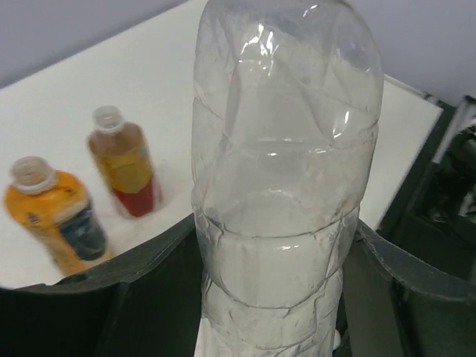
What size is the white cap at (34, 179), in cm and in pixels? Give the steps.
Physical size ≈ 3.4 cm
Edge pixels: (34, 156), (34, 194)
Size in pixels = 194 − 156 = 38 px
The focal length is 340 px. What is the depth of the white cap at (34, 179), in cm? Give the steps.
Distance = focal length × physical size / size in pixels = 340 × 3.4 / 38 = 30.4 cm
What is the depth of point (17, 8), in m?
0.58
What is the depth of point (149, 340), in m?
0.08
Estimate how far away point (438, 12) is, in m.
0.72
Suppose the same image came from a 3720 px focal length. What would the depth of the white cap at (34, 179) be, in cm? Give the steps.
Distance = focal length × physical size / size in pixels = 3720 × 3.4 / 38 = 332.8 cm
